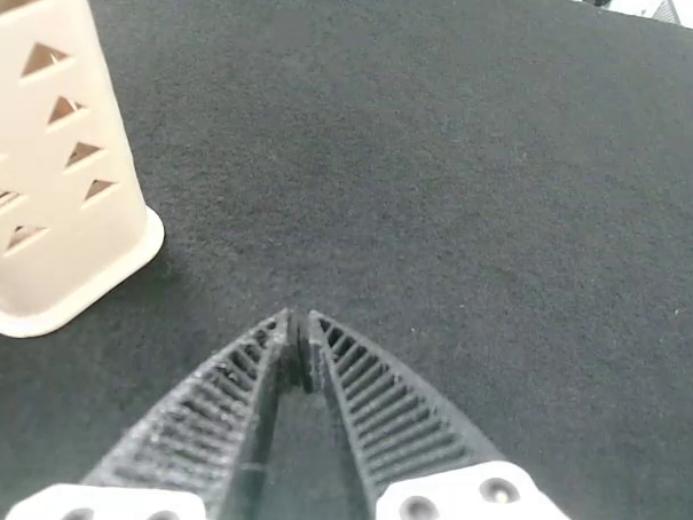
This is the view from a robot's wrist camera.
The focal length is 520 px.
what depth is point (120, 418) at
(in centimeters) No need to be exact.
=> 17 centimeters from the camera.
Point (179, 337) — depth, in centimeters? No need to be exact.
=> The camera is 19 centimeters from point (179, 337).
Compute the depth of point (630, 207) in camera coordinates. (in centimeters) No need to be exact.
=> Roughly 25 centimeters.
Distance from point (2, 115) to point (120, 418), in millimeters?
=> I'd say 99 millimeters.
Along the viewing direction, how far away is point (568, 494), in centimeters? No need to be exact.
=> The camera is 17 centimeters from point (568, 494).
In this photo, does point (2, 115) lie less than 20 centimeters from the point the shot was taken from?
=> Yes.
